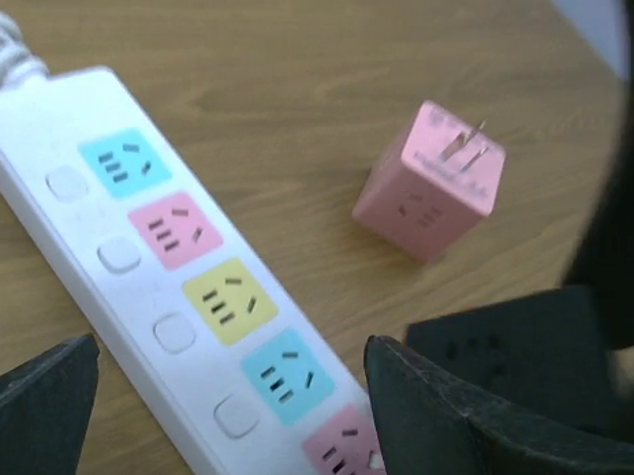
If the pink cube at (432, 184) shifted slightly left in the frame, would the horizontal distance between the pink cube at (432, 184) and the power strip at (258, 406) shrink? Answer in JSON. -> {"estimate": "yes"}
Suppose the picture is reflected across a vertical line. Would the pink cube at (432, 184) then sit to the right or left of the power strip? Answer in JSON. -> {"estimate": "left"}
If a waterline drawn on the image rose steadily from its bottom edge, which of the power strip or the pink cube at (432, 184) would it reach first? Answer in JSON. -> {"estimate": "the power strip"}
